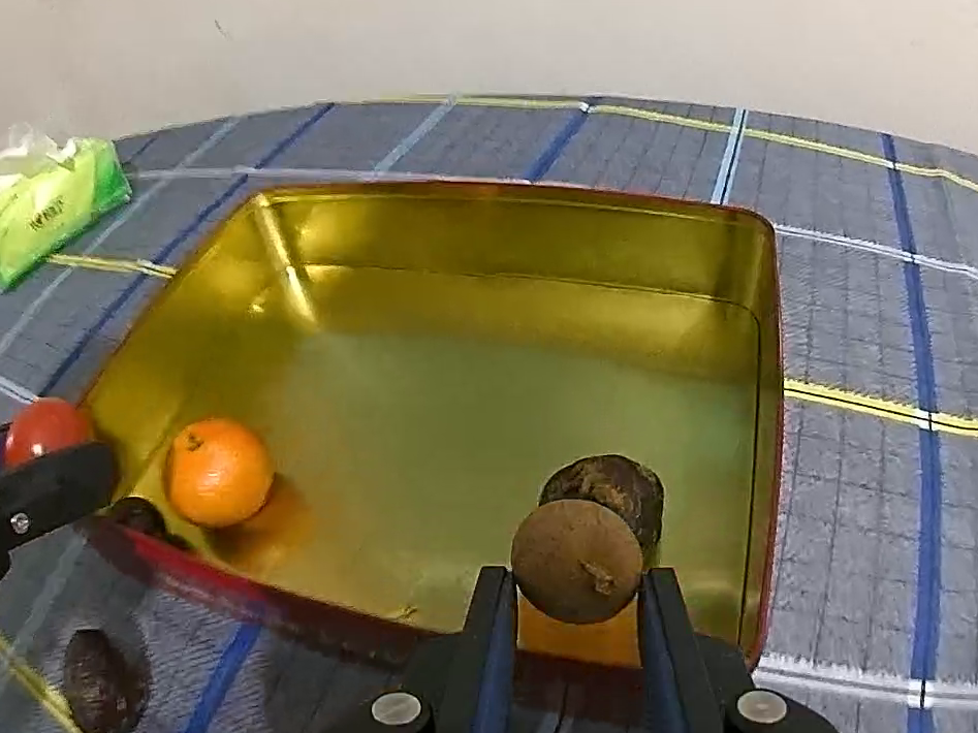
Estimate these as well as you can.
The camera sees the dark wrinkled fruit at (104, 688) at a depth of 14.5cm.
The width of the brown round fruit at (575, 556) is 2.4cm.
The dark wrinkled fruit at (104, 688) and the brown round fruit at (575, 556) sit about 16.0cm from each other.
